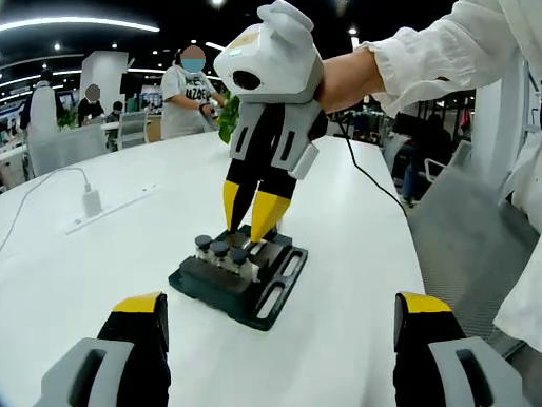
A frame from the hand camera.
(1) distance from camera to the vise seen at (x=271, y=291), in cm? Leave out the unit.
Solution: 25.2
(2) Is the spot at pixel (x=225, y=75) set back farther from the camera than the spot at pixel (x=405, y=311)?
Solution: yes
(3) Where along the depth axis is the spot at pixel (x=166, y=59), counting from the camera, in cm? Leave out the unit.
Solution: 475.4
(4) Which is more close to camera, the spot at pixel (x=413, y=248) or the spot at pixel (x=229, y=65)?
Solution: spot at pixel (x=229, y=65)
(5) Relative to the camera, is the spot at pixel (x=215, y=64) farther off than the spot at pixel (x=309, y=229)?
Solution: no
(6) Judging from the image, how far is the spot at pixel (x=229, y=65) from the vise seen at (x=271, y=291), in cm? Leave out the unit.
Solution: 23.7
